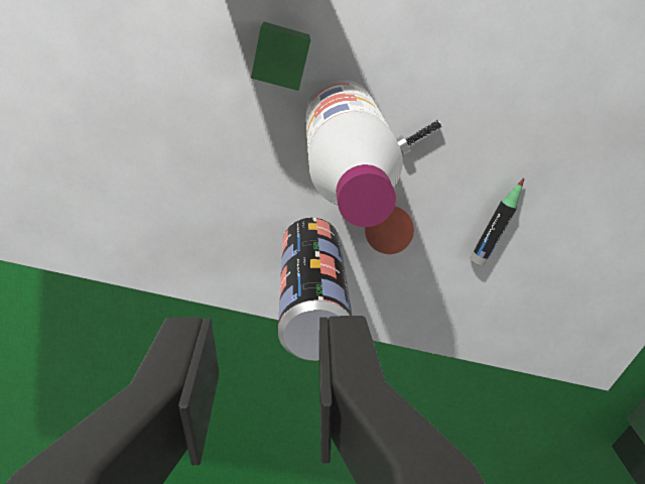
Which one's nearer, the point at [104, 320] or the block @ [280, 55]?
the block @ [280, 55]

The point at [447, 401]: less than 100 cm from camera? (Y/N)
N

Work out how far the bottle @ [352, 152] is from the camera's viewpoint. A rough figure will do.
26 cm

